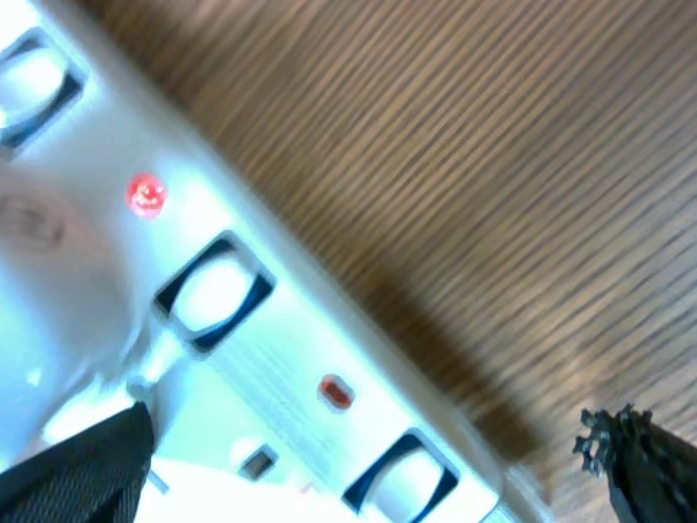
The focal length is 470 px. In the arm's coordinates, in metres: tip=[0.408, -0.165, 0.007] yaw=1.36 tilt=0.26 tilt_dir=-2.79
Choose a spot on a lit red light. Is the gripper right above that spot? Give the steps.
Lit red light: pixel (145, 193)
Spot straight below the gripper: (379, 433)
Offset right in the picture ≈ -0.047 m
Offset up in the picture ≈ 0.047 m
Picture right, in the arm's axes = (cos(yaw), sin(yaw)) = (cos(1.36), sin(1.36)) = (0.209, 0.978)
Picture up, in the arm's axes = (-sin(yaw), cos(yaw)) = (-0.978, 0.209)
Move = offset right × picture right + offset up × picture up = -0.047 × (0.209, 0.978) + 0.047 × (-0.978, 0.209) = (-0.056, -0.036) m
Goal = tip + move = (0.408, -0.165) + (-0.056, -0.036) = (0.352, -0.201) m
Length of the move = √((-0.056)² + (-0.036)²) = 0.067 m
Lined up (within 0.02 m)? 0.067 ≥ 0.02, so no
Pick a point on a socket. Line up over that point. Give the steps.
Socket: pixel (253, 363)
Spot straight below the gripper: (379, 433)
Offset right in the picture ≈ -0.025 m
Offset up in the picture ≈ 0.014 m
Picture right, in the arm's axes = (cos(yaw), sin(yaw)) = (cos(1.36), sin(1.36)) = (0.209, 0.978)
Picture up, in the arm's axes = (-sin(yaw), cos(yaw)) = (-0.978, 0.209)
Move = offset right × picture right + offset up × picture up = -0.025 × (0.209, 0.978) + 0.014 × (-0.978, 0.209) = (-0.019, -0.022) m
Goal = tip + move = (0.408, -0.165) + (-0.019, -0.022) = (0.389, -0.187) m
Length of the move = √((-0.019)² + (-0.022)²) = 0.029 m
Lined up to begin with (within 0.02 m)? 0.029 ≥ 0.02, so no
